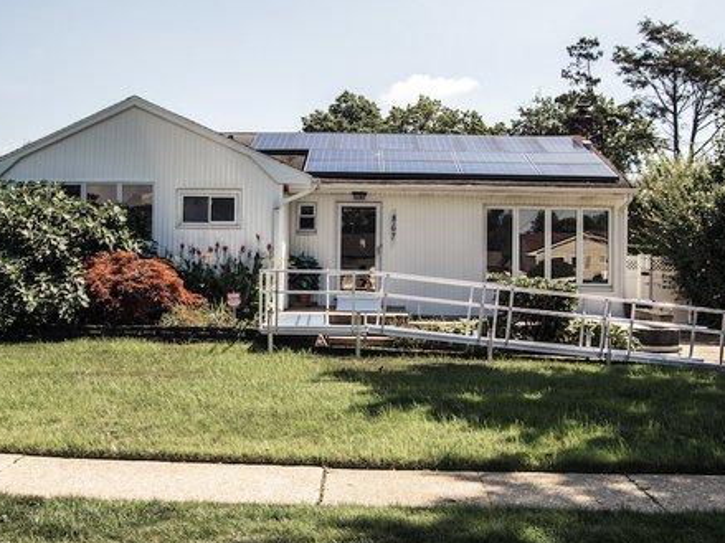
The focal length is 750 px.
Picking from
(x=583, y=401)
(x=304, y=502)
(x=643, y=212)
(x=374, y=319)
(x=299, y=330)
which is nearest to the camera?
(x=304, y=502)

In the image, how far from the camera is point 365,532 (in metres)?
4.71

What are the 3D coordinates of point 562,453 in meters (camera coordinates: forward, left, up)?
(6.76, -1.75, -1.59)

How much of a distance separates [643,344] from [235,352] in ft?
24.2

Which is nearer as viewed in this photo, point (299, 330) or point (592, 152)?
point (299, 330)

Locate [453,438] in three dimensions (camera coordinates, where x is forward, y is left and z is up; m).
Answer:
(7.06, -0.83, -1.54)

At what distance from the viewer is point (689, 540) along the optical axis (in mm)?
4773

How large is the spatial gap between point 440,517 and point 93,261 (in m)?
10.3

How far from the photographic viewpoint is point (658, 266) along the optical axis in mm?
22504

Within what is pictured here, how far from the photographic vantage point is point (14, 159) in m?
15.7

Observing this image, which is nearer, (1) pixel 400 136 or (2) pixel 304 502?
(2) pixel 304 502

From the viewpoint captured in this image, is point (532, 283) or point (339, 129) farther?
point (339, 129)

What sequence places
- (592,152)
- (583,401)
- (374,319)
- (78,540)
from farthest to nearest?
(592,152) > (374,319) > (583,401) > (78,540)

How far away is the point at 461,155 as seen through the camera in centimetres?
1940

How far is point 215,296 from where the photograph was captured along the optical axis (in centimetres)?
1519

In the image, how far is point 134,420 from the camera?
24.4 ft

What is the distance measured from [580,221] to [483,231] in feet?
7.43

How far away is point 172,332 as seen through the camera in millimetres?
12479

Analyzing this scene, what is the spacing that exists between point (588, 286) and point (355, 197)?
18.9 feet

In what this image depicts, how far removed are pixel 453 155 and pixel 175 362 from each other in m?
11.0

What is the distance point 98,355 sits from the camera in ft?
35.9

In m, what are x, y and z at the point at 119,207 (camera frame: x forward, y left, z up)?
(15.20, 5.01, 1.33)

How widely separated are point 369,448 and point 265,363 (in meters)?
4.05
